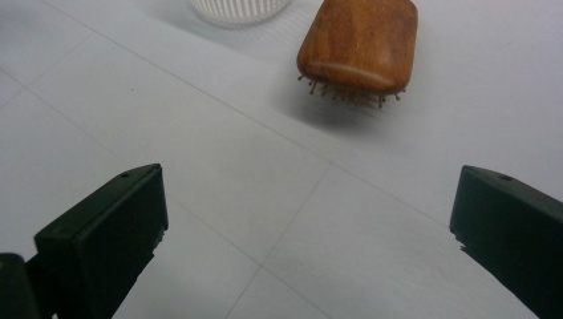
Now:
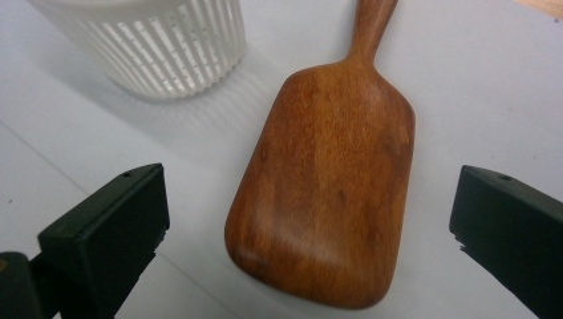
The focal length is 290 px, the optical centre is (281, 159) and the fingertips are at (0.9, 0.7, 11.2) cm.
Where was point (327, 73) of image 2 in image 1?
out of view
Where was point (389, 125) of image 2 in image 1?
[399, 7]
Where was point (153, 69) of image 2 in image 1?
out of view
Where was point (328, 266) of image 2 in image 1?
[368, 61]
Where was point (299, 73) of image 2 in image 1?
out of view
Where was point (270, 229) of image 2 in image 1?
[328, 49]
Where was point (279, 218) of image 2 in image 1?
[333, 44]
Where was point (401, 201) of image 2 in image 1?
[412, 42]
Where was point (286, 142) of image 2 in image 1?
[332, 16]
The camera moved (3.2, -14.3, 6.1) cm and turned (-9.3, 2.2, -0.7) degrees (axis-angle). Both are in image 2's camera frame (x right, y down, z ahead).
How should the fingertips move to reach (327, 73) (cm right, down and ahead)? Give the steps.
Match in image 1: out of view, so can't triangulate
Depth by eye: about 17.1 cm
Right of the camera = (x - centre x) * depth / focal length = (327 - 281) * 17.1 / 290 = 2.7 cm
Down from the camera = (y - centre y) * depth / focal length = (73 - 159) * 17.1 / 290 = -5.1 cm
From the fingertips = (right, down, depth) - fingertips = (2.7, -5.1, 17.1) - (0.9, 0.7, 11.2) = (1.8, -5.8, 5.9) cm
Between the fingers? no
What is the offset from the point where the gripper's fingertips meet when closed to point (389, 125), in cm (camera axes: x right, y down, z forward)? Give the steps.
Match in image 1: (399, 7)
Lens distortion: small
Corrected for the turn = (399, 7) rotated by (9.3, -2.2, 0.7) degrees = (400, -54)
Disparity in y = -54 - 125 = -179 px
Pixels from centre = -54 - 159 = -213 px
Depth = (focal length * move down - pixels from centre * move ahead) / disparity = (290 * (-14.3) - (-213) * 6.1) / (-179) = (-4147 - (-1299.3)) / (-179) = -2847.7 / (-179) = 15.9 cm
Right of the camera = (x - centre x) * depth / focal length = (389 - 281) * 15.9 / 290 = 5.9 cm
Down from the camera = (y - centre y) * depth / focal length = (125 - 159) * 15.9 / 290 = -1.9 cm
From the fingertips = (right, down, depth) - fingertips = (5.9, -1.9, 15.9) - (0.9, 0.7, 11.2) = (5.0, -2.6, 4.7) cm
Between the fingers? no
